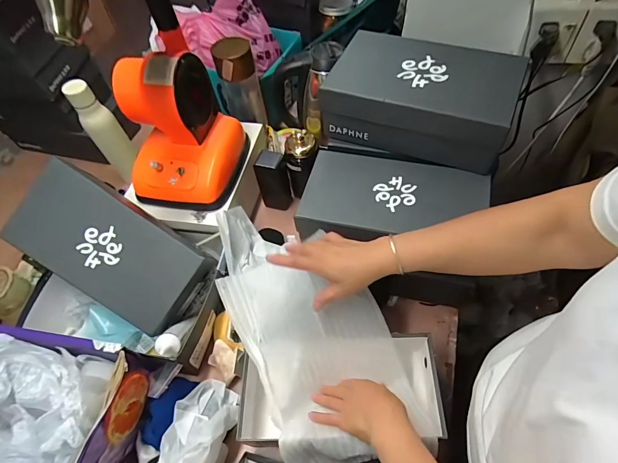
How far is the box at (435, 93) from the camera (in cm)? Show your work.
Opposite edges: (323, 81), (512, 125)
Actual size: about 33.3 cm
Size in the image = sqrt((512 - 323)^2 + (125 - 81)^2) = 194 px
Focal length: about 350 px
Distance = focal length * actual size / size in the image = 350 * 33.3 / 194 = 60.1 cm
